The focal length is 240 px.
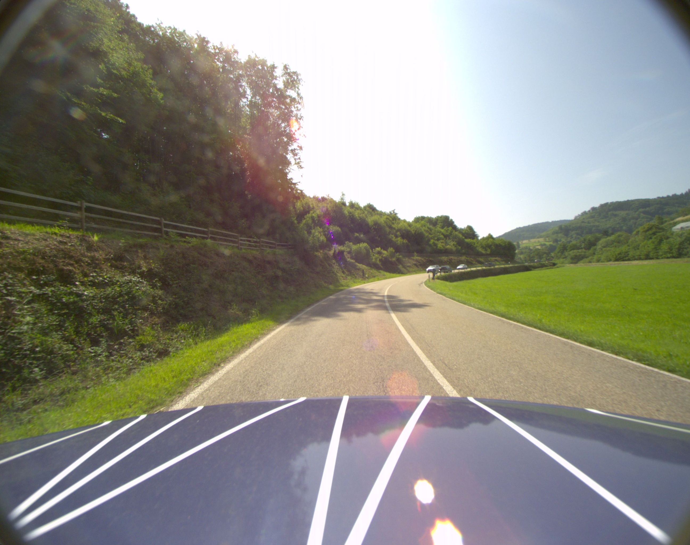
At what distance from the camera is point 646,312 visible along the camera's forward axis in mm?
13197

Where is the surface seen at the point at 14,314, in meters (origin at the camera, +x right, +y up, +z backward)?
(-6.09, -0.72, -4.44)

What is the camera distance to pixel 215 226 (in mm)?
21825

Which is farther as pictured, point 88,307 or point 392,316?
point 392,316

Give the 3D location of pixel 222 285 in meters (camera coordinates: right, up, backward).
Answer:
(-5.31, -0.43, -10.40)

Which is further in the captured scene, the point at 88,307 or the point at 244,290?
the point at 244,290

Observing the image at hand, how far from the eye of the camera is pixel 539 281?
40371mm

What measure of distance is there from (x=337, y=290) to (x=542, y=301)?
1562 centimetres

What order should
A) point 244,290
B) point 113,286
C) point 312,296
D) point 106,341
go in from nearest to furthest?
point 106,341 → point 113,286 → point 244,290 → point 312,296

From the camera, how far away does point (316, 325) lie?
7728 millimetres

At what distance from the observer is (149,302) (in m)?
6.86

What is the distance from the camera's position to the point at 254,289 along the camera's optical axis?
12.2 meters

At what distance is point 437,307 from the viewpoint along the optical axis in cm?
1017

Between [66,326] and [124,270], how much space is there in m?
2.49

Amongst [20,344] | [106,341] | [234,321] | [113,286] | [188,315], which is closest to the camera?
[20,344]

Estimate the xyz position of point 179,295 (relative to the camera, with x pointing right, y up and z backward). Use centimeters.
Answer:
(-559, -67, -811)

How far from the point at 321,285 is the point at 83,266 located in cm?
1588

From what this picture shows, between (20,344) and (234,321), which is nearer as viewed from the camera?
(20,344)

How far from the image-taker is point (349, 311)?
9.96 m

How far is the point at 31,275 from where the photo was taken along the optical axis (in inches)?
198

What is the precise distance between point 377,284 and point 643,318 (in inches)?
727

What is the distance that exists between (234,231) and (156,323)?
57.9 feet

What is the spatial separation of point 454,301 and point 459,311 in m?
3.37
